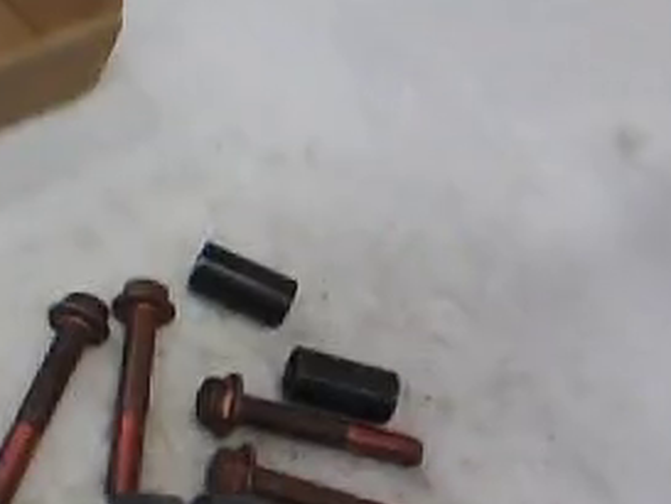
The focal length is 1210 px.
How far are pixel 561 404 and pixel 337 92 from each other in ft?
0.497

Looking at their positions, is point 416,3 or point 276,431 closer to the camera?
point 276,431

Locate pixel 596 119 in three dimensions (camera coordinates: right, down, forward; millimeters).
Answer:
(110, -57, 542)

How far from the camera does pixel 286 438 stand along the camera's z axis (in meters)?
0.379

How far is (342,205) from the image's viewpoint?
454mm

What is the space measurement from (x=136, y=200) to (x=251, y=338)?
0.214 feet

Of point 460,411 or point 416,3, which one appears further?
point 416,3

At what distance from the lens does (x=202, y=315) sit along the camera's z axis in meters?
0.397

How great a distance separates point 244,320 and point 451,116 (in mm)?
154

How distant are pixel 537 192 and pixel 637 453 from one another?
0.115 m

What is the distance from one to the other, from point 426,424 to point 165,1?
20.6 cm

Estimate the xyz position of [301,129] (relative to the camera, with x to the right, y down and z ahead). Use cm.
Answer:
(-1.3, -4.8, 47.2)

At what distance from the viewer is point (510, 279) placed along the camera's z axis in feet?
1.514

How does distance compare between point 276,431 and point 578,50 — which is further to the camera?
point 578,50

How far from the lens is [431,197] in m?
0.474

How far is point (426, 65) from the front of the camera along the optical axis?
20.67 inches

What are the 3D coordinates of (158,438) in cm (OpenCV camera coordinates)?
(-5.3, 5.6, 36.1)

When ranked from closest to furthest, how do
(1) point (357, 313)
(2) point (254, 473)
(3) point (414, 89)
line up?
(2) point (254, 473), (1) point (357, 313), (3) point (414, 89)

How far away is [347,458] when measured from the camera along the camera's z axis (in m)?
0.384

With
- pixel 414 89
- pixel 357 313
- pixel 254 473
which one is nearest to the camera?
pixel 254 473

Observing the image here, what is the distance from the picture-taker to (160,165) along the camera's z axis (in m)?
0.432

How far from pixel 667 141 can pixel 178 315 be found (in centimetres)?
25.7

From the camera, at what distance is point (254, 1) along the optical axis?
0.512m
